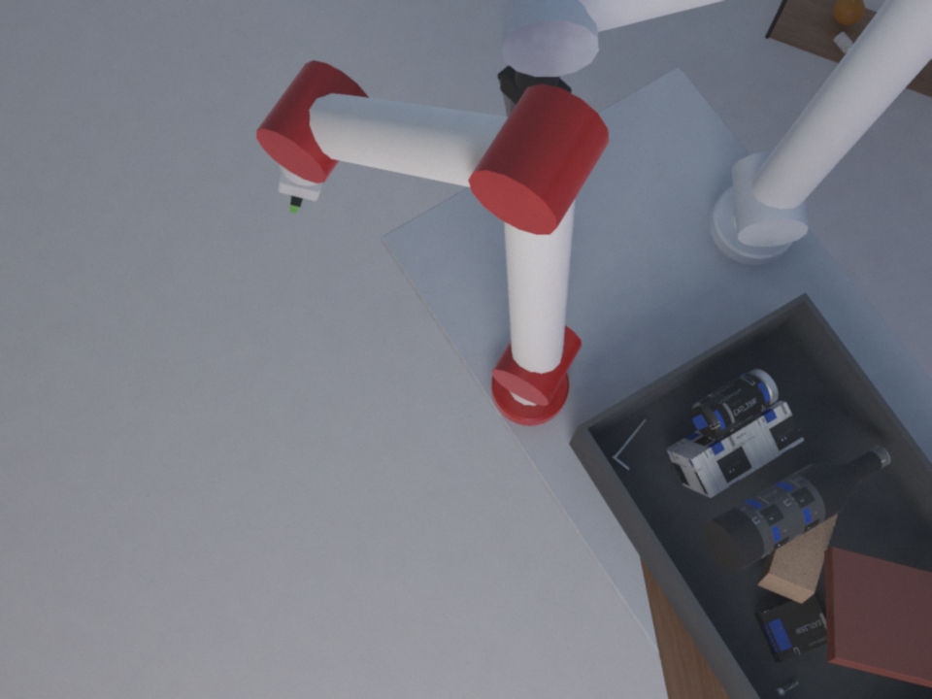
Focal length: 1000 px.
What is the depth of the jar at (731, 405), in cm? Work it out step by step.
Actual span ≈ 12.7 cm
Edges: (697, 427), (772, 380)
Span in the image = sqrt((772 - 697)^2 + (427 - 380)^2) = 89 px
Distance = focal length * actual span / span in the image = 1000 * 12.7 / 89 = 142.7 cm
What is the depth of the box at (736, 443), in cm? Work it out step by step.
Actual span ≈ 18.6 cm
Edges: (679, 478), (790, 412)
Span in the image = sqrt((790 - 679)^2 + (478 - 412)^2) = 129 px
Distance = focal length * actual span / span in the image = 1000 * 18.6 / 129 = 144.2 cm
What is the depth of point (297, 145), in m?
1.058
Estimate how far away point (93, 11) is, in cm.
273.3
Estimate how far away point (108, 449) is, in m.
2.367
